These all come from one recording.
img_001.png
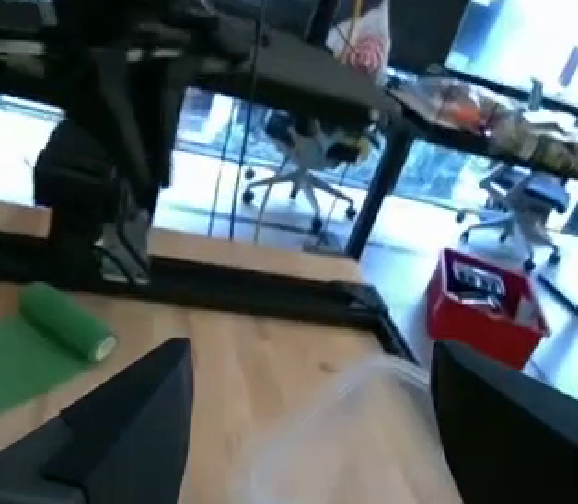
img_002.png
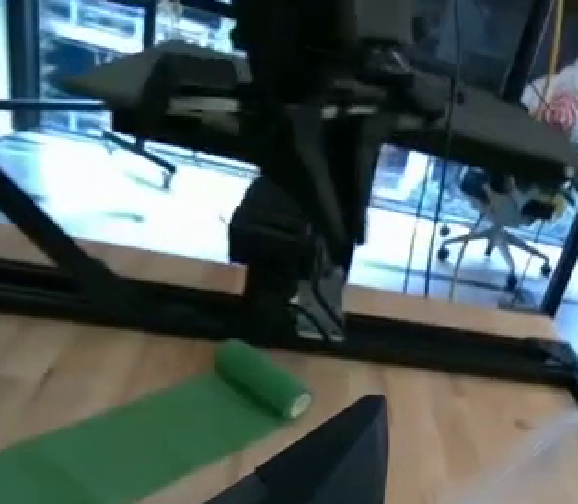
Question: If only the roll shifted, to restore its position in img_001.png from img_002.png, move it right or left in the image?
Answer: Left

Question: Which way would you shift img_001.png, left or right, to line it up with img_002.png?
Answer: Right

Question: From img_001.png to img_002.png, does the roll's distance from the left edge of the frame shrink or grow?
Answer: Grow

